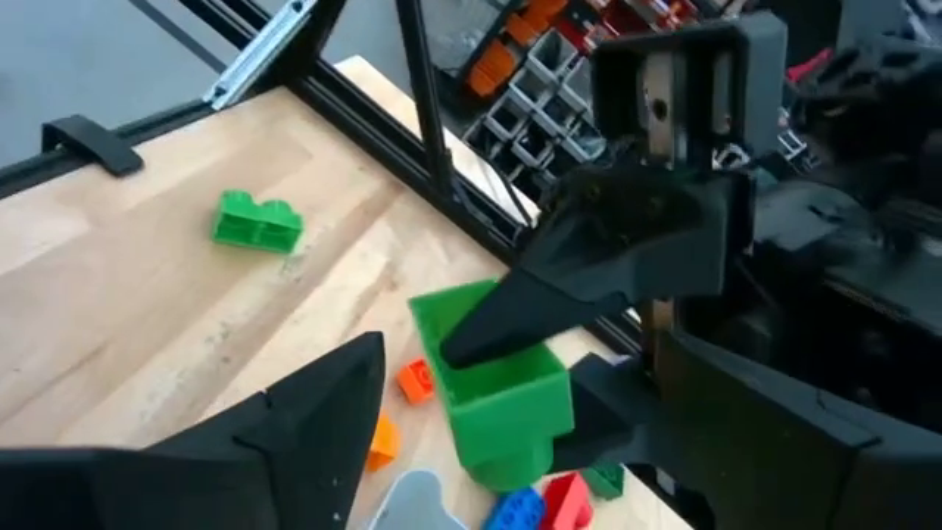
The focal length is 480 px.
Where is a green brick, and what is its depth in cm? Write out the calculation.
Location: (505, 396)
Edge pixels: (443, 400), (561, 365)
Span in pixels = √((561 - 443)² + (400 - 365)²) = 123 px
Actual span ≈ 3.3 cm
Distance = focal length × actual span / span in pixels = 480 × 3.3 / 123 = 12.9 cm
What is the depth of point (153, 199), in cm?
36.5
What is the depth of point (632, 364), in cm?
19.1
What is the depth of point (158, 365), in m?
0.300
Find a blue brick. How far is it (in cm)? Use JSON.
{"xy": [524, 505], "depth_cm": 37.9}
